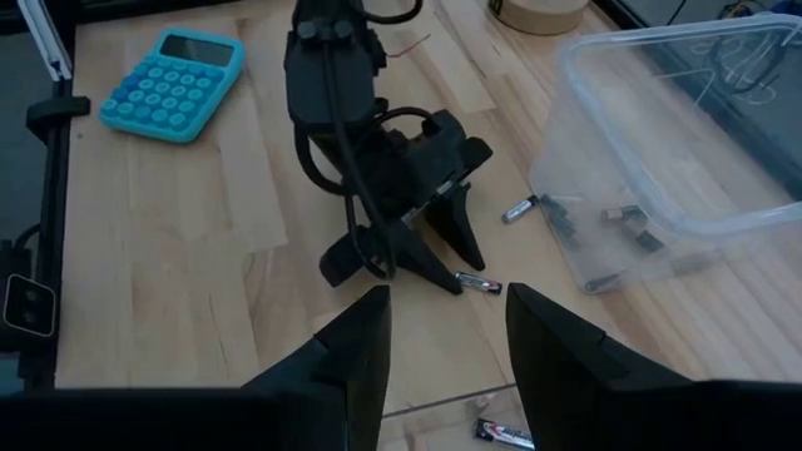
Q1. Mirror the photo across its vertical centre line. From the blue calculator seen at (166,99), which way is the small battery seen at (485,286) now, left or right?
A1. Left

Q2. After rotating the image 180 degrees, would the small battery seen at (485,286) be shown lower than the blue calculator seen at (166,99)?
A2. No

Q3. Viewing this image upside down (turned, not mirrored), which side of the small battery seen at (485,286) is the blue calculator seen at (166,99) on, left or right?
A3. Right

